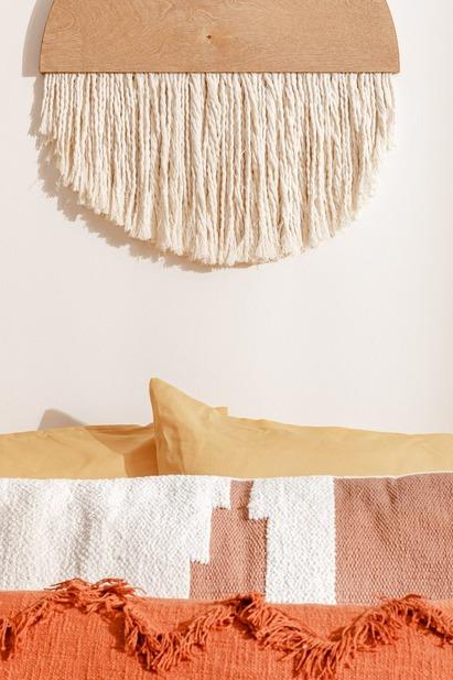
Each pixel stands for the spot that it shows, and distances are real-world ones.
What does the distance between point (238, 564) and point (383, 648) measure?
21cm

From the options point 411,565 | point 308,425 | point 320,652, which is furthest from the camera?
point 308,425

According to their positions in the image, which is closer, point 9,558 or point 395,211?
point 9,558

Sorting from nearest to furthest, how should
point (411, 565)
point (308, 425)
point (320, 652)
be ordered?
point (320, 652) → point (411, 565) → point (308, 425)

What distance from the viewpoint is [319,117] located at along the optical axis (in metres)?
1.59

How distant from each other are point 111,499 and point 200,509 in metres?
0.09

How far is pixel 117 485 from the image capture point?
1.21 m

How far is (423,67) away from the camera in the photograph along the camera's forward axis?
161 cm

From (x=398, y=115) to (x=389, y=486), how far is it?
24.5 inches

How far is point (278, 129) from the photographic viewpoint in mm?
1591

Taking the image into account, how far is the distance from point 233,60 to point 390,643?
0.90 metres

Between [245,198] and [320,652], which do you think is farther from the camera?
[245,198]

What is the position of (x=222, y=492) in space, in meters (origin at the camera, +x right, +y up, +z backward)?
(0.00, -0.16, -1.19)

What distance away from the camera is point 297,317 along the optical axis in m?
1.63

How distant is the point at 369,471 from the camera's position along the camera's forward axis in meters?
1.32

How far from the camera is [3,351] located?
164 centimetres

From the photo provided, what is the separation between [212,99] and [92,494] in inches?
25.1

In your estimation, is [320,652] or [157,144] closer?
[320,652]

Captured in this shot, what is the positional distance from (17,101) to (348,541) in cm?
83

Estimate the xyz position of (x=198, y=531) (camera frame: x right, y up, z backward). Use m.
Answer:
(-0.03, -0.19, -1.14)

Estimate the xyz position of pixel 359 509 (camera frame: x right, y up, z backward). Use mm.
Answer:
(133, -169, -1160)

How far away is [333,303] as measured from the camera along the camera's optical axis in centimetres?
163

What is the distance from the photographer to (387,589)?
43.2 inches
